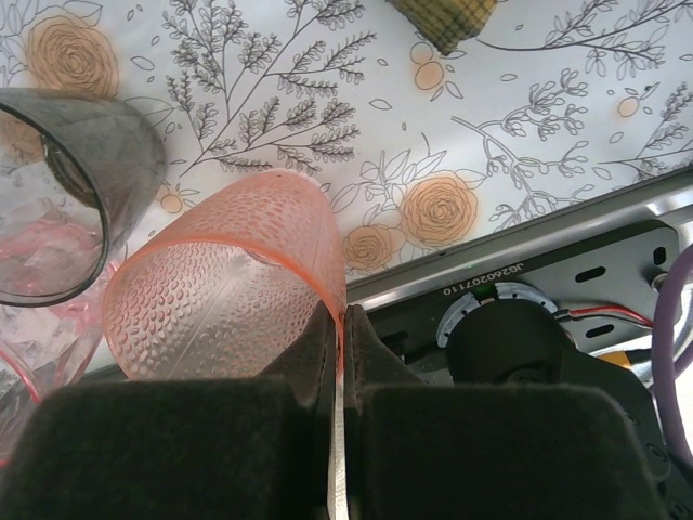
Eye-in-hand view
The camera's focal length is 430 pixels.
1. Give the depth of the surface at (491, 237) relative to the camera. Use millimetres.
About 225mm.
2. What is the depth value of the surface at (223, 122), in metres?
It's 0.197m away.
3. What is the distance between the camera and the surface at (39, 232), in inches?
Around 7.9in.
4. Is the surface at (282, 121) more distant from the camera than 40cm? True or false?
false
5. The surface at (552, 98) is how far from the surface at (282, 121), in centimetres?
Around 12.4cm, point to point.
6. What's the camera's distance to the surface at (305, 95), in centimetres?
Roughly 19.2cm.
